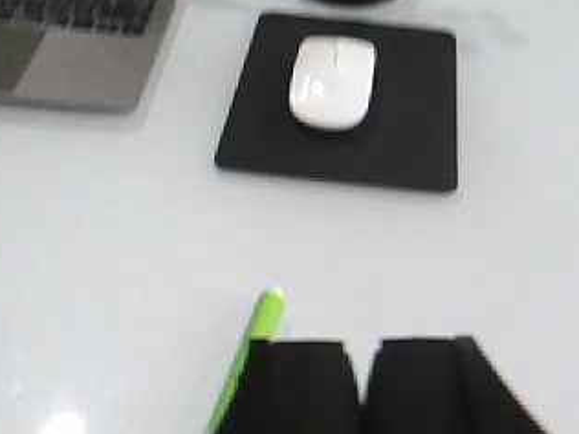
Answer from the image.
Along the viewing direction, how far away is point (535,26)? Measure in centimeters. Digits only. 73.7
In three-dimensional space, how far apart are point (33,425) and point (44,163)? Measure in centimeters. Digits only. 19.4
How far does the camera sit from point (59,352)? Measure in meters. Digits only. 0.494
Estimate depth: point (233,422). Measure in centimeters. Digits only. 9.9
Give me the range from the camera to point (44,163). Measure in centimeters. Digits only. 59.6
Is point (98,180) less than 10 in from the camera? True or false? False
